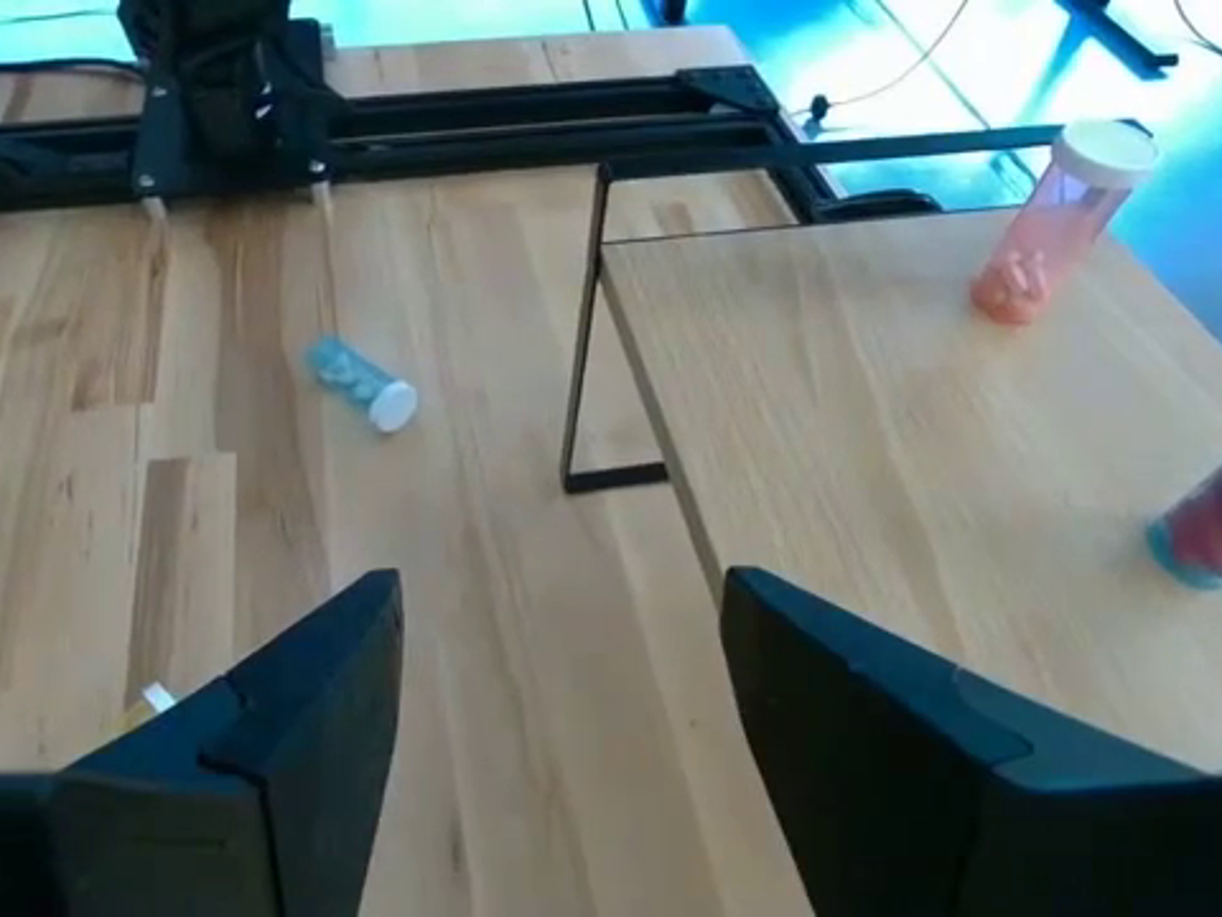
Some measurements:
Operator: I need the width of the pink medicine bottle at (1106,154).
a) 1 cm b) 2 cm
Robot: b
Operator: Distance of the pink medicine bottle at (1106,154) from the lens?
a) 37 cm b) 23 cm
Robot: b
